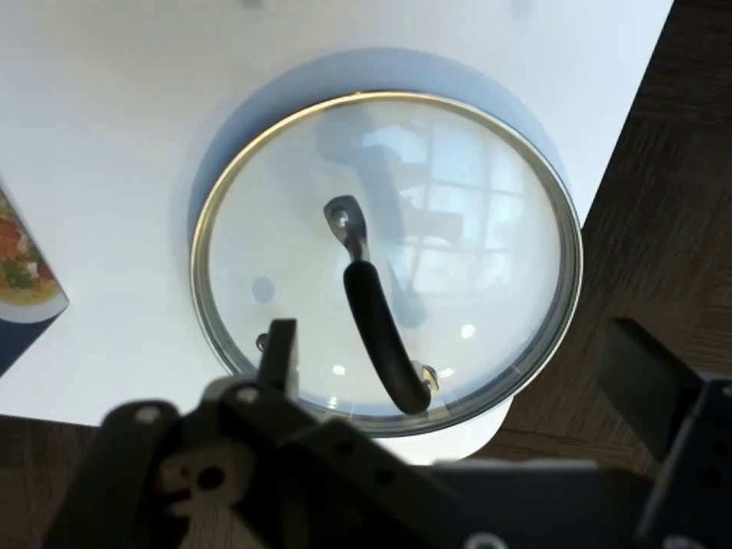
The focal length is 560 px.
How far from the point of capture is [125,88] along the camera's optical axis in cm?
20.5

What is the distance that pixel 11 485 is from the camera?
1122 mm

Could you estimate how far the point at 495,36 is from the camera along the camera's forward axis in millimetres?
198

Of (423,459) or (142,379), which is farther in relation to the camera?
(423,459)

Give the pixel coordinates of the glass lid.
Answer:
(496, 298)

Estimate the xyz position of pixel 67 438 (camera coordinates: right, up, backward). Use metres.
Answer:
(-0.585, -0.321, -1.072)

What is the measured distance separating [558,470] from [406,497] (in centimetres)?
3.3

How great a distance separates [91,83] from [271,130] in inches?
2.75

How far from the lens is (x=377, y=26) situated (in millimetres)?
196

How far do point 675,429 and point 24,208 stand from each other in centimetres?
24.1

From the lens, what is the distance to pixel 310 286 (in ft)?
0.777

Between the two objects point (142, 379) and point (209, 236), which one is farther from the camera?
point (142, 379)

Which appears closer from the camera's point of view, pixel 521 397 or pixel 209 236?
pixel 209 236

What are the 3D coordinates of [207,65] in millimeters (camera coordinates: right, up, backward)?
(-57, 76, -201)

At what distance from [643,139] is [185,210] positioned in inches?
32.89

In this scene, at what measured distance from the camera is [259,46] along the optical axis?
198mm

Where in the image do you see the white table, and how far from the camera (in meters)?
[101,191], 0.224 meters

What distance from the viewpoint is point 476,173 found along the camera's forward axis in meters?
0.221

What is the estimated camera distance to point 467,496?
0.083 m
